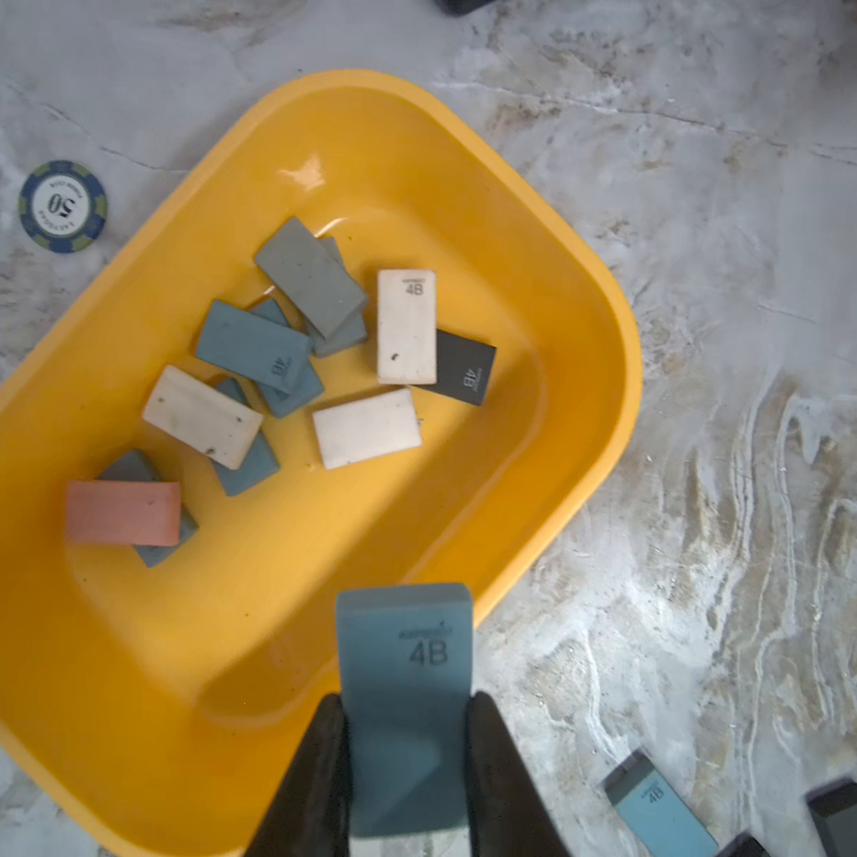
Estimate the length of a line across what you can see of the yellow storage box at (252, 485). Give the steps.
Physical size ≈ 24.3 cm
Edge pixels: (7, 751), (530, 187)
Apparent size = √((530 − 7)² + (751 − 187)²) = 769 px
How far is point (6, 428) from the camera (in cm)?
16.4
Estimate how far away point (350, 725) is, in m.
0.086
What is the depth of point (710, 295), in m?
0.224
